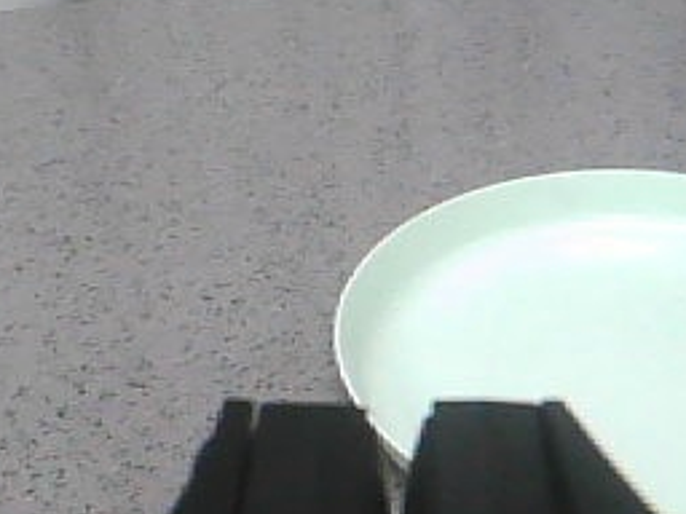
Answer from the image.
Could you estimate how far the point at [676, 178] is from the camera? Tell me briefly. It's roughly 46.3cm from the lens.
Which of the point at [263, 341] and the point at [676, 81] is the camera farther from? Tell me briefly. The more distant is the point at [676, 81].
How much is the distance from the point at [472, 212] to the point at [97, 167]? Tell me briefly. 17.0cm or so.
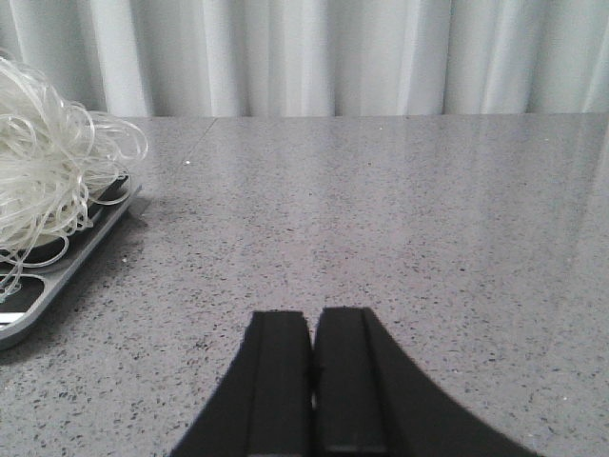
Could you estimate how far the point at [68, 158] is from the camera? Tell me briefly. It's roughly 30.3cm from the lens.
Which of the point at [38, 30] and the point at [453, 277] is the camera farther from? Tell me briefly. The more distant is the point at [38, 30].
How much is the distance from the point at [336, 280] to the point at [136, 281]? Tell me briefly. 12.6cm or so.
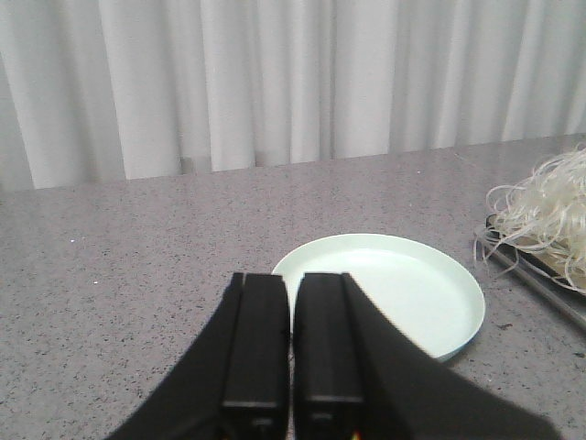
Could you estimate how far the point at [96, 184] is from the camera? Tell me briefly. It's roughly 68.3cm from the lens.
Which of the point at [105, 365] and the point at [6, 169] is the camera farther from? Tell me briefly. The more distant is the point at [6, 169].
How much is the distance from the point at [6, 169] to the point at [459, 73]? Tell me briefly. 73.1cm or so.
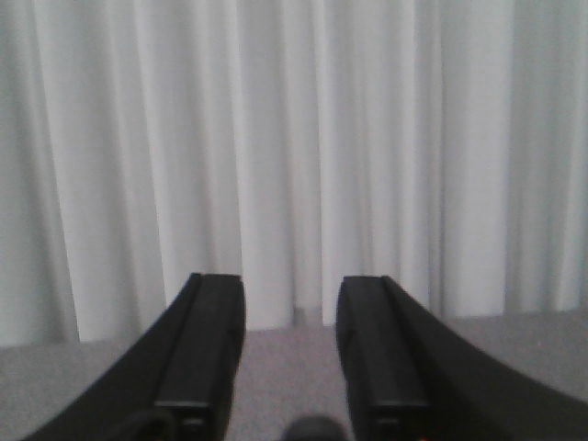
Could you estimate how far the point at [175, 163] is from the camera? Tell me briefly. It's roughly 71.8cm from the lens.
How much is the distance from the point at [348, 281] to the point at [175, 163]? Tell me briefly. 64.4cm or so.
